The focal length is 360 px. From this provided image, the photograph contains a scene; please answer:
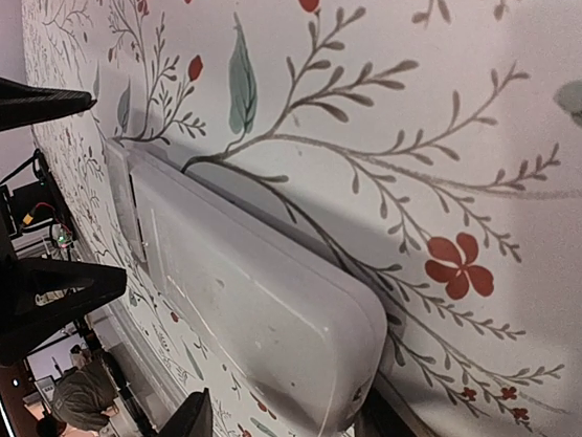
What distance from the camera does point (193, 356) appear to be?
0.20 meters

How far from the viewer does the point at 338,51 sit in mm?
65

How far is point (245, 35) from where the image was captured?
0.08 metres

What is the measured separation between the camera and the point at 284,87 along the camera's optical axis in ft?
0.26

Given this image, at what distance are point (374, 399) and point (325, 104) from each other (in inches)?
2.86

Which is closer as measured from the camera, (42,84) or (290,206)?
(290,206)

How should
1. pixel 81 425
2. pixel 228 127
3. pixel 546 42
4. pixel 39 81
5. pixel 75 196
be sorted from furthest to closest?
pixel 81 425 → pixel 39 81 → pixel 75 196 → pixel 228 127 → pixel 546 42

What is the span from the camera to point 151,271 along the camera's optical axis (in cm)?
13.7

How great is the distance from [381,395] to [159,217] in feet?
0.28

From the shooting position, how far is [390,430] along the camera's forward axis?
68 millimetres

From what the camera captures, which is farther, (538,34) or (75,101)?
(75,101)

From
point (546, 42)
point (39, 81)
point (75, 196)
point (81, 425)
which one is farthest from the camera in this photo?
point (81, 425)

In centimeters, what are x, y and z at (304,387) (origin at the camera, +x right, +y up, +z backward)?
(0.3, -3.8, -7.4)

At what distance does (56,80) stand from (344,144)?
1.057ft

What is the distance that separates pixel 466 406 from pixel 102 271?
0.539 feet

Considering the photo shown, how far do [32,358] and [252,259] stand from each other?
4295mm

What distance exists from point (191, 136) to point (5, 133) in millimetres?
681

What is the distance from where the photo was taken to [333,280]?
0.235 ft

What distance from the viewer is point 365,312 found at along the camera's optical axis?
0.217ft

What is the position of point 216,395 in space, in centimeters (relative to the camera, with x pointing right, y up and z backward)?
(-4.5, -10.8, -19.7)

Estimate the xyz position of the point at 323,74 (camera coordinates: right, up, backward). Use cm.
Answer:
(0.7, 2.9, -6.9)

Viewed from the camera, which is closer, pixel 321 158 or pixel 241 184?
pixel 321 158

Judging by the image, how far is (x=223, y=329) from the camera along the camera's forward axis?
0.321 feet
